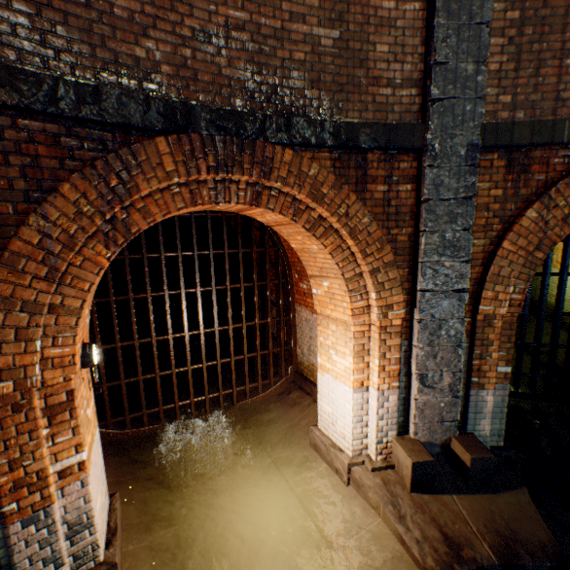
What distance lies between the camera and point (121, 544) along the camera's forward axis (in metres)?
3.58

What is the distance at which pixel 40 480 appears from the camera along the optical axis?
258 cm

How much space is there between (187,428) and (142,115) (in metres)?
5.68

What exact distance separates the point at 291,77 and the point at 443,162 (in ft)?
6.80

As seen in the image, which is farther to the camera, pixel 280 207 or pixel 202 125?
pixel 280 207

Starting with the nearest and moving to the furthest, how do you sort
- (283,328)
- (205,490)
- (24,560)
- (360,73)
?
(24,560), (360,73), (205,490), (283,328)

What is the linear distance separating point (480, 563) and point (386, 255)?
11.6 feet

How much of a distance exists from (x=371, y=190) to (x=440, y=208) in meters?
0.89

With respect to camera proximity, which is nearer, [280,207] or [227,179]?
[227,179]

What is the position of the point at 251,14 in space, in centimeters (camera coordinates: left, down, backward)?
(35, -279, -326)

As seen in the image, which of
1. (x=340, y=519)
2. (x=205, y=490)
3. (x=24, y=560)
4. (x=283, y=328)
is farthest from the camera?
(x=283, y=328)

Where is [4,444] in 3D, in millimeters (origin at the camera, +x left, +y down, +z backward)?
(2233, 1266, -2390)

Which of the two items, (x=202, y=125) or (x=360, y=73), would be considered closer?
(x=202, y=125)

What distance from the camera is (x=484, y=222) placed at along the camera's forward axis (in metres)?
4.25

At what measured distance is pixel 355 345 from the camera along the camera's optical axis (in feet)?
14.3

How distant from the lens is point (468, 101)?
3.81 metres

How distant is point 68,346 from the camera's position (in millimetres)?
2740

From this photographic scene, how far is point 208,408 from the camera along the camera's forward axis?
645 cm

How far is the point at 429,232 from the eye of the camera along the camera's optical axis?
4.02 m

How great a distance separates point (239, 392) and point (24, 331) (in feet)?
18.4

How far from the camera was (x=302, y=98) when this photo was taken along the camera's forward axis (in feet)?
11.8

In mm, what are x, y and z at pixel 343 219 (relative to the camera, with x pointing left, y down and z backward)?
(-715, -798, -3835)

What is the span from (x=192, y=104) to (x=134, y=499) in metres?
5.19
